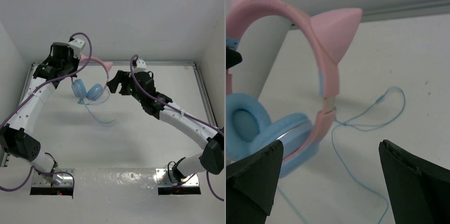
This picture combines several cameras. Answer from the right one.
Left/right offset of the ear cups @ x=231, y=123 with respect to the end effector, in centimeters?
left: 12.1
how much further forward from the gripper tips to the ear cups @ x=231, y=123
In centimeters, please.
6.1
